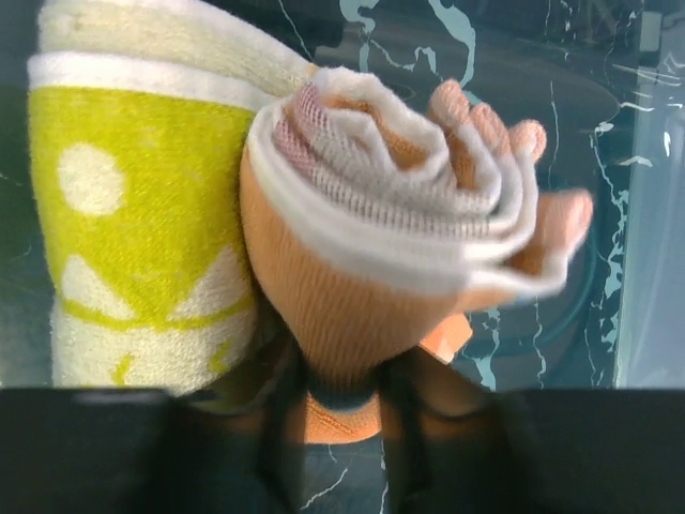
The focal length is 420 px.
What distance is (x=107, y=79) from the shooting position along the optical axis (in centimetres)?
8.8

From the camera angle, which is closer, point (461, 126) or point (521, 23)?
point (461, 126)

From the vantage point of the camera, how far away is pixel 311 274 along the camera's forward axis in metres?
0.095

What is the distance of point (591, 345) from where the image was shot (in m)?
0.249

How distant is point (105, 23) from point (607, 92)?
23.2 centimetres

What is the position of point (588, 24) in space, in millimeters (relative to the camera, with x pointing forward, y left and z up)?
(205, -119, 117)

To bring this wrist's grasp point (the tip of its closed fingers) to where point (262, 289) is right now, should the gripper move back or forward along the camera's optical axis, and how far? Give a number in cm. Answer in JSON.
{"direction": "back", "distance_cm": 3.8}

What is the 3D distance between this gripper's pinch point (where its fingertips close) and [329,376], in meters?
0.042

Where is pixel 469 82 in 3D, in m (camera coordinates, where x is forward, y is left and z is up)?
(0.185, -0.054, 0.079)

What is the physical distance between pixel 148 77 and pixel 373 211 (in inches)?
2.24

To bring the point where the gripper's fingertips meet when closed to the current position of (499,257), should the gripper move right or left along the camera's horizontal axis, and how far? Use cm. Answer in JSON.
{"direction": "right", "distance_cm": 3.8}

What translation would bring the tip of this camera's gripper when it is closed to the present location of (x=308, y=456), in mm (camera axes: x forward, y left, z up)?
(47, 16, -72)

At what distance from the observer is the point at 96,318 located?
10.0cm

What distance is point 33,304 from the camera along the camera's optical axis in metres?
0.146

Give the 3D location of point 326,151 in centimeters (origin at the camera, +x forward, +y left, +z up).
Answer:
(9.4, 0.4, 2.5)

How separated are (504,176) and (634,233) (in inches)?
7.44

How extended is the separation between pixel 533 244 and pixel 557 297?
0.470 feet

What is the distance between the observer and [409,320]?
0.096 m

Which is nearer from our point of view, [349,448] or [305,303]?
[305,303]

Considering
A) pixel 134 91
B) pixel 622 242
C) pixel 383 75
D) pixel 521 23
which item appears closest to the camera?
pixel 134 91

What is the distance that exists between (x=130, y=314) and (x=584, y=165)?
224mm

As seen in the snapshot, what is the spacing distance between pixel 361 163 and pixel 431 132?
0.021 metres

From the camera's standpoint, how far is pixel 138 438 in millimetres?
32

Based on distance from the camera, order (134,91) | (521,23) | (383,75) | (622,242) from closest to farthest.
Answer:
1. (134,91)
2. (383,75)
3. (521,23)
4. (622,242)

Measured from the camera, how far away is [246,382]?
82 millimetres

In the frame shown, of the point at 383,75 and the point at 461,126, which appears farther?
the point at 383,75

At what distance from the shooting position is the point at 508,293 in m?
0.101
